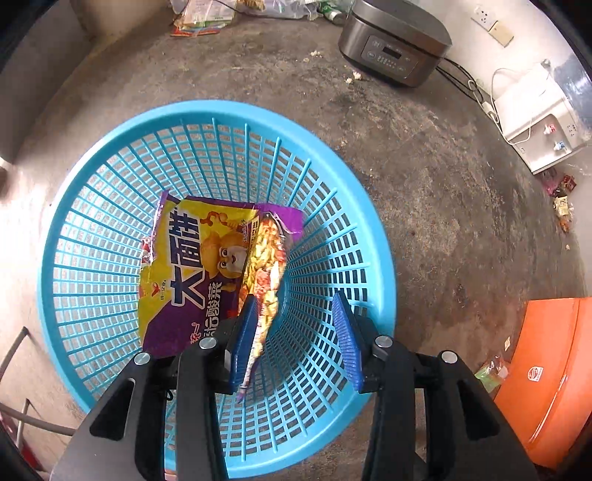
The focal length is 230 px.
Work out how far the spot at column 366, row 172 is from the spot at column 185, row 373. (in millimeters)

380 millimeters

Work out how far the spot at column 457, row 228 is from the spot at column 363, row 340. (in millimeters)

427 millimeters

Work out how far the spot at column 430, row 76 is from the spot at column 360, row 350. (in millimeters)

774 millimeters

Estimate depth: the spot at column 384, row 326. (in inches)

4.3 inches

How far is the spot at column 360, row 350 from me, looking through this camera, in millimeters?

75 millimeters

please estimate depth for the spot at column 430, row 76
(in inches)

17.8 inches

